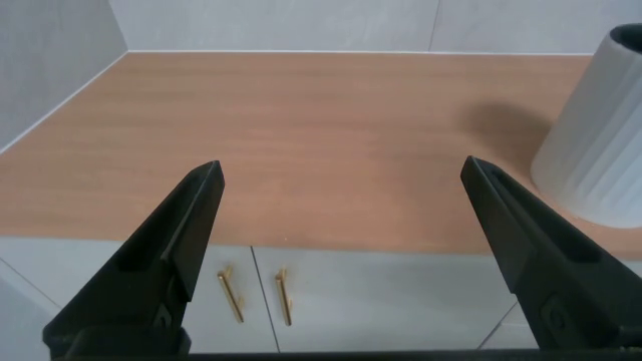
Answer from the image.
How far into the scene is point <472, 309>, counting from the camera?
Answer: 20.4 inches.
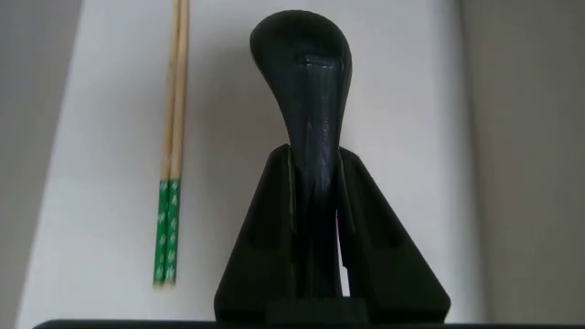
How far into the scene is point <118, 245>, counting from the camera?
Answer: 8.0 inches.
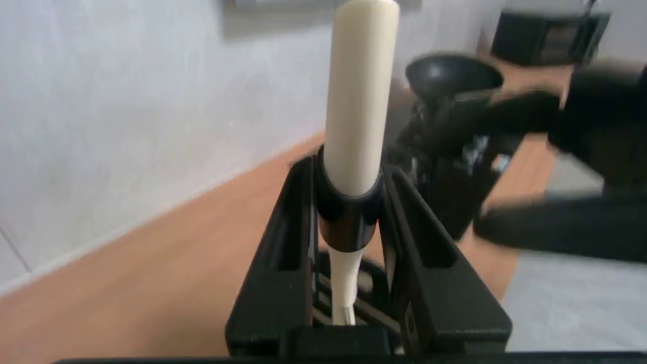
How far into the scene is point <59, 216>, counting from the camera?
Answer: 21.5 inches.
